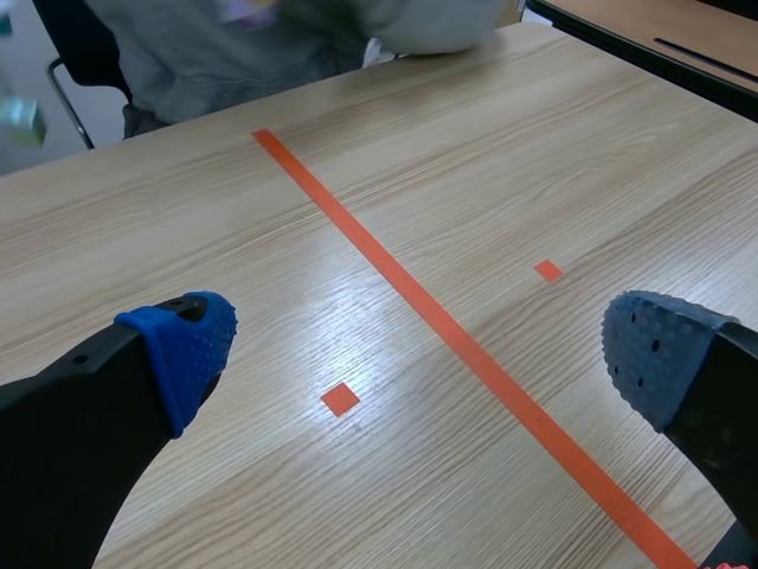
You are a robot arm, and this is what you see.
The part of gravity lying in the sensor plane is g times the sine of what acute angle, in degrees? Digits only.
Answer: 38
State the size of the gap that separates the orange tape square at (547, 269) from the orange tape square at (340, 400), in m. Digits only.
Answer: 0.185
